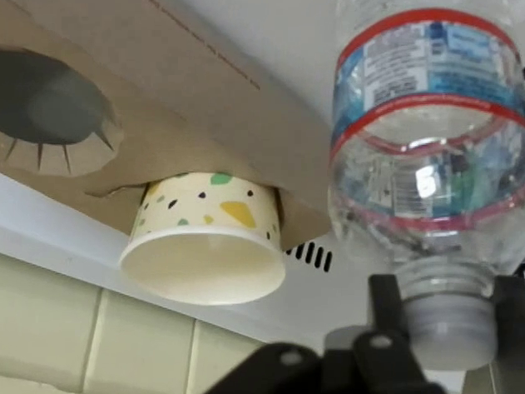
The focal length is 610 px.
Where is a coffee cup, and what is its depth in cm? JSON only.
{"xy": [208, 208], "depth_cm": 30.8}
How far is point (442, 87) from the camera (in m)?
0.18
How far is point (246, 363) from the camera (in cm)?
11.8
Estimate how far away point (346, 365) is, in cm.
12.6
